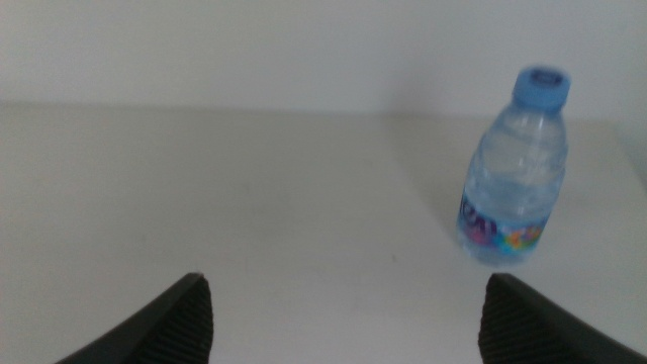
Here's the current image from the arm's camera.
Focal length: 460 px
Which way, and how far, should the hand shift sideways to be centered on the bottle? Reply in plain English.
0.120 metres right, approximately.
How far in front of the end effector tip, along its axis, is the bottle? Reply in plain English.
0.187 metres.
